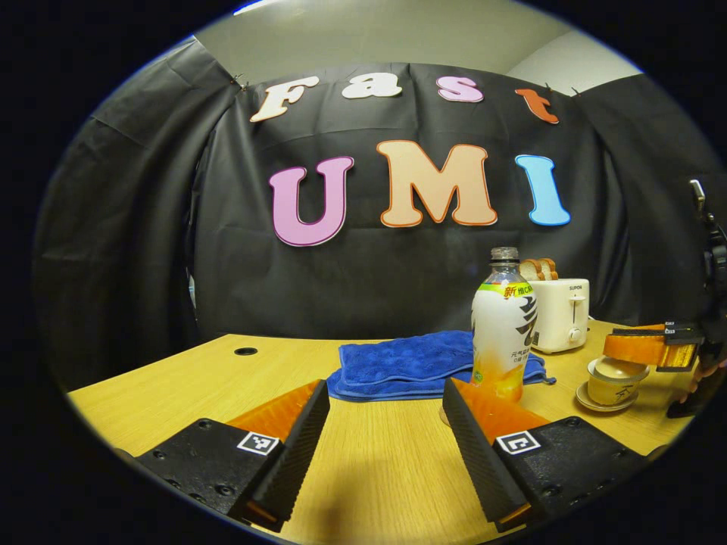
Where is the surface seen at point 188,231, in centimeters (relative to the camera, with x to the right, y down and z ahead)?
(-58.8, -15.5, 64.8)

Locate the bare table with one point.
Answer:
(372, 469)

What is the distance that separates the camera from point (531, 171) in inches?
26.49

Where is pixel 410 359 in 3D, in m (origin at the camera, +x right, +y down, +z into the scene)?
(0.074, 0.163, 0.368)

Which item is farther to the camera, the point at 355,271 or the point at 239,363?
the point at 355,271

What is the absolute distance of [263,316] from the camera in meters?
0.72

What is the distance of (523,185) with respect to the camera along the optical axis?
68.3 centimetres

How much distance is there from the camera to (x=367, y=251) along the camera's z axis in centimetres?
72.5

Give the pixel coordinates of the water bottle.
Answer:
[503,325]

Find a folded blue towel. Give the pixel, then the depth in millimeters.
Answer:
(407,365), 351 millimeters

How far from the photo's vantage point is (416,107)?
28.09 inches

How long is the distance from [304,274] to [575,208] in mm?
1034

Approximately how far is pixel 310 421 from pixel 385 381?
0.24m

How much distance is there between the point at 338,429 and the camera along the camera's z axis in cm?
21.5

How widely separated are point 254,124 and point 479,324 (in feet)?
3.88

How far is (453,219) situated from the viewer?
70.4 cm

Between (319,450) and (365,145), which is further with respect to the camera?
(365,145)

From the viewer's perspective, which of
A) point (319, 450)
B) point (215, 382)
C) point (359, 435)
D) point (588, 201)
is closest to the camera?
point (319, 450)

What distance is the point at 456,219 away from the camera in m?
0.70

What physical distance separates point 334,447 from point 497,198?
0.86 metres
